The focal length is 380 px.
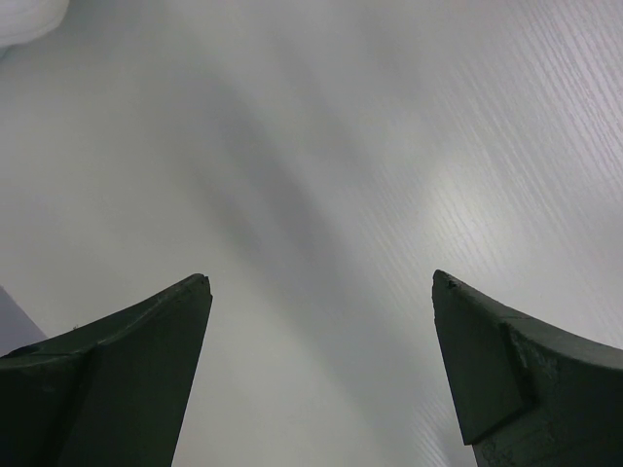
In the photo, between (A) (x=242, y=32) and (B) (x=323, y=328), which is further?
(B) (x=323, y=328)

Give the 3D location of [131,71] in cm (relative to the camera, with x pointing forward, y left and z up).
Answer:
(24.2, 11.9, 10.5)

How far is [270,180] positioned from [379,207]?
0.07 m

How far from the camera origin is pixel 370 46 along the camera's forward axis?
0.22 meters

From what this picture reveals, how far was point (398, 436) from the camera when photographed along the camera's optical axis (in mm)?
303

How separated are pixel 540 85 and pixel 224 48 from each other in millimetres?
184

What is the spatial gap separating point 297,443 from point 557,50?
33.5cm

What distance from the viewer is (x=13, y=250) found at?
0.991 ft

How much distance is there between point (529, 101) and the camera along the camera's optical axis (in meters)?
0.21

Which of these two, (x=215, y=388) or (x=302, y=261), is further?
(x=215, y=388)

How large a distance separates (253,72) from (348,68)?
5.8 cm

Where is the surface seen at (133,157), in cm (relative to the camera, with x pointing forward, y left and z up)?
(26.1, 12.6, 5.3)

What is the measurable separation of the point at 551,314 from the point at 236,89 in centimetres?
25.2

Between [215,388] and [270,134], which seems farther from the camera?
[215,388]

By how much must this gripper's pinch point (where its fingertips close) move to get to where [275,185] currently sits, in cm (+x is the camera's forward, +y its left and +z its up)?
(10.3, 2.8, 5.1)

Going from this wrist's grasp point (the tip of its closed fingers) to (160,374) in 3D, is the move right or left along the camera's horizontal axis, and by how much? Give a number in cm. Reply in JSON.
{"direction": "left", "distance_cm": 4.4}

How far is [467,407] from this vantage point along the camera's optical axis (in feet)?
0.36

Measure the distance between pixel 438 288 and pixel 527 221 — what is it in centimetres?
13.1

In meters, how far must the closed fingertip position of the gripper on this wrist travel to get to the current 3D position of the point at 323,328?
0.14

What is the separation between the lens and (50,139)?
266 mm

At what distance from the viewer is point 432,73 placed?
21.6 centimetres

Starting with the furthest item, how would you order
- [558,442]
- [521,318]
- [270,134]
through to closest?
[270,134]
[521,318]
[558,442]

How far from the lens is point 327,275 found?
26.7 cm

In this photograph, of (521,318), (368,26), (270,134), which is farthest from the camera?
(270,134)

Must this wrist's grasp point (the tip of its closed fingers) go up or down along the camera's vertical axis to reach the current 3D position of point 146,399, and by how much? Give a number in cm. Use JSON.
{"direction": "down", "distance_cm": 2.3}

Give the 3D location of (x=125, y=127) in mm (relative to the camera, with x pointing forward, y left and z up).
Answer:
(255, 129, 72)

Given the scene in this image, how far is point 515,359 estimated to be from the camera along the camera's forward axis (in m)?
0.08
